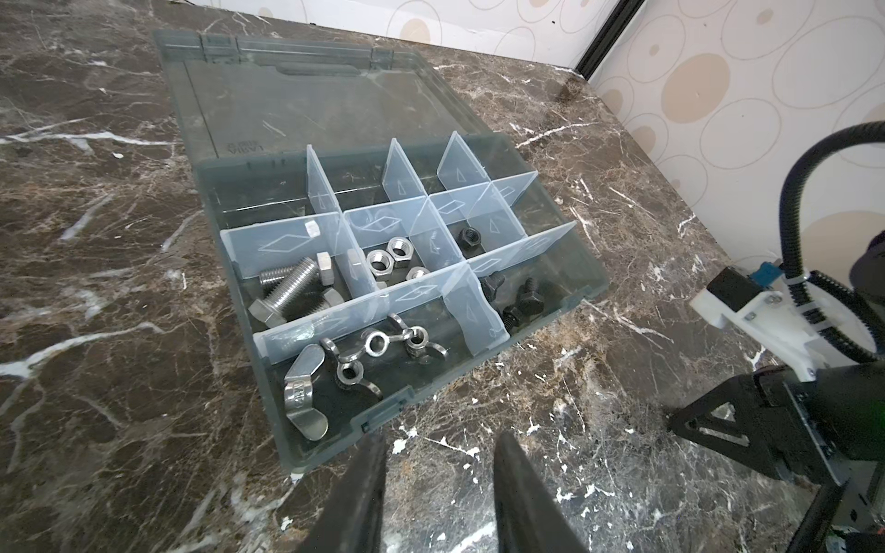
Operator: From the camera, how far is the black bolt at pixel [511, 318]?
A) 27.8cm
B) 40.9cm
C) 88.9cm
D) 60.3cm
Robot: A
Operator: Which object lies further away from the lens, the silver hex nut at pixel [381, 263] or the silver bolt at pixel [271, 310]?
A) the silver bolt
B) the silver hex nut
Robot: B
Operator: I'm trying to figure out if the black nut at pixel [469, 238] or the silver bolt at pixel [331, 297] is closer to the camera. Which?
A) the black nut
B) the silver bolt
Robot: B
